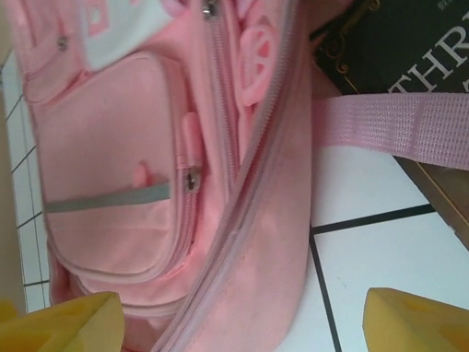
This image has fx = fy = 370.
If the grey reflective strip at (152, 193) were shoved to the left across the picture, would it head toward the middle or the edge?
the edge

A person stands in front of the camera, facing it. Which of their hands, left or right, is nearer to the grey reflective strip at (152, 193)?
right

